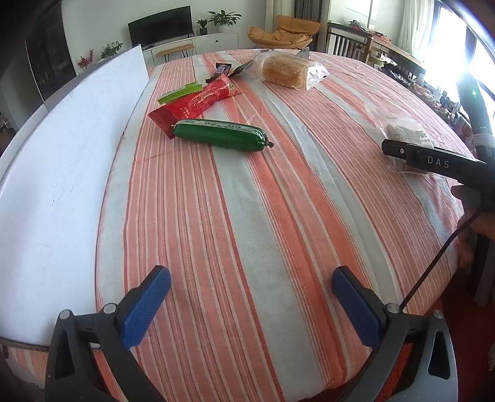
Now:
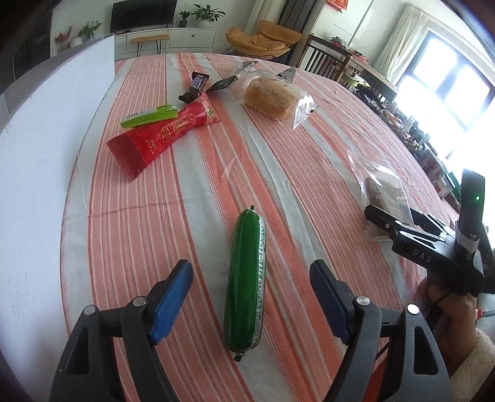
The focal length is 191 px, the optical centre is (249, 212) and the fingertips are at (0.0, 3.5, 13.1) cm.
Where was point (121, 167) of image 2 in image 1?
[161, 129]
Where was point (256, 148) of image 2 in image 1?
[275, 107]
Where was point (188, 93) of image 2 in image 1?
[213, 76]
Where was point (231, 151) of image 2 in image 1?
[252, 110]
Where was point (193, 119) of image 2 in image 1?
[217, 91]
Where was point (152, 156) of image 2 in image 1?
[185, 118]
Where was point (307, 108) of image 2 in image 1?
[319, 73]
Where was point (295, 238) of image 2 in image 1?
[311, 164]
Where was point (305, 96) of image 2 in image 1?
[316, 65]
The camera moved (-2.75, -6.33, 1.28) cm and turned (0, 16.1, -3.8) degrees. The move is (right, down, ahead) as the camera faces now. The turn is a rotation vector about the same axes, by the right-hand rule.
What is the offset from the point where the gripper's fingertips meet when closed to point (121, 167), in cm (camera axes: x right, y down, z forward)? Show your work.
In image 1: (161, 129)
Lens distortion: too large to triangulate
Estimated depth ≈ 13.5 cm
Right of the camera ≈ -11.1 cm
Down from the camera ≈ -4.0 cm
Offset = (right, down, depth) - fingertips = (-11.1, -4.0, 13.5) - (0.0, 3.5, 13.1) = (-11.1, -7.5, 0.4) cm
Between the fingers? no
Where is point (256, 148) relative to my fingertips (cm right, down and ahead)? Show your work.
In image 1: (275, 107)
Lens distortion: too large to triangulate
Estimated depth ≈ 20.4 cm
Right of the camera ≈ 0.8 cm
Down from the camera ≈ -7.1 cm
Offset = (right, down, depth) - fingertips = (0.8, -7.1, 20.4) - (0.0, 3.5, 13.1) = (0.8, -10.6, 7.3) cm
Between the fingers? no
